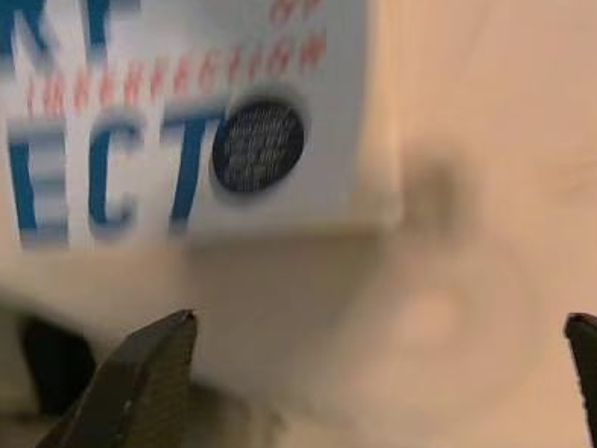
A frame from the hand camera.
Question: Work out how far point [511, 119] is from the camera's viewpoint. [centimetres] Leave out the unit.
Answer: 19.4

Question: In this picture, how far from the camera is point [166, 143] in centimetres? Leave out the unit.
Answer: 18.2

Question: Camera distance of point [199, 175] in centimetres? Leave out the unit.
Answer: 18.2

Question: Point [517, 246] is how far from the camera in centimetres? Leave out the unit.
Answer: 19.4

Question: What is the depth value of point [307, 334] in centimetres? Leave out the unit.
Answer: 19.9

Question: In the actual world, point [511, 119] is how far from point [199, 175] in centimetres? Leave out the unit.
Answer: 9.9

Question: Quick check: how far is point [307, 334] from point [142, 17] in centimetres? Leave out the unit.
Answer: 10.8

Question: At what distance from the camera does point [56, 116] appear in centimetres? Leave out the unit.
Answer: 18.6

